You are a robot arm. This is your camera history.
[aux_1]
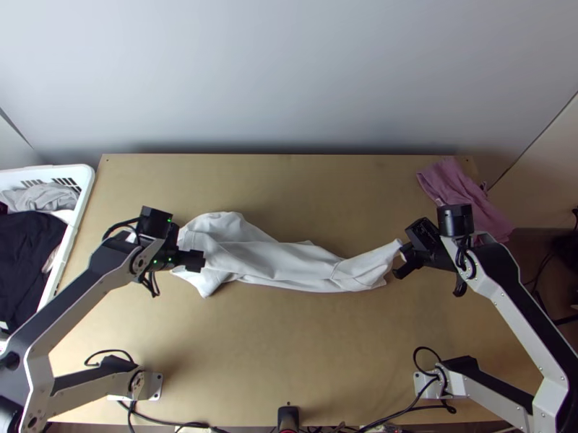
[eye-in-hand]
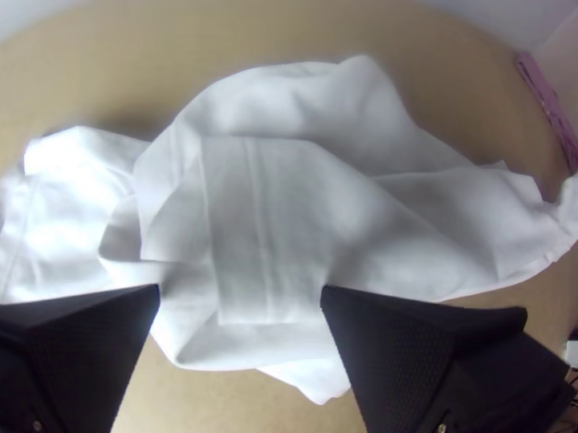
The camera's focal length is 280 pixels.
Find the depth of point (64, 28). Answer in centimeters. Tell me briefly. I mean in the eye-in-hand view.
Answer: The distance between the lens and point (64, 28) is 20.3 cm.
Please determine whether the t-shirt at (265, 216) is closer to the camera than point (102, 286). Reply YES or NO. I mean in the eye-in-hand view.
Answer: YES
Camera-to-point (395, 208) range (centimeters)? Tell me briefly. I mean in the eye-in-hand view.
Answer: Measured from the camera, point (395, 208) is 13.2 cm away.
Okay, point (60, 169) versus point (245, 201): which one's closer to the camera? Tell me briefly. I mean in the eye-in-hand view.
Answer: Of point (60, 169) and point (245, 201), the camera is closer to point (245, 201).
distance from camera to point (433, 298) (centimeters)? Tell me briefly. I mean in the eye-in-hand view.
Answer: The depth of point (433, 298) is 13.9 cm.
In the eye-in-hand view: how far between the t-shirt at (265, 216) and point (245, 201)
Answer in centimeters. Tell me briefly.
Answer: Straight-line distance, the t-shirt at (265, 216) to point (245, 201): 1.1 cm.
